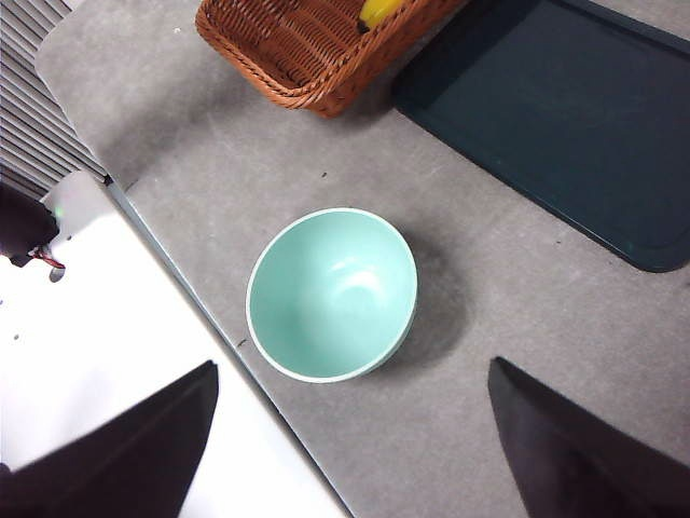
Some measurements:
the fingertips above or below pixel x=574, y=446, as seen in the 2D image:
Above.
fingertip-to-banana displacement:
Right 0.02 meters; up 0.11 meters; forward 0.36 meters.
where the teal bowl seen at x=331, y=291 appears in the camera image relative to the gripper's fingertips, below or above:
Above.
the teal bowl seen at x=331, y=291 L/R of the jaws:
Left.
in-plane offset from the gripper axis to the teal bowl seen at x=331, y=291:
Left 0.02 meters; down 0.09 meters.
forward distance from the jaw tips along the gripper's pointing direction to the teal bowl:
0.24 meters.
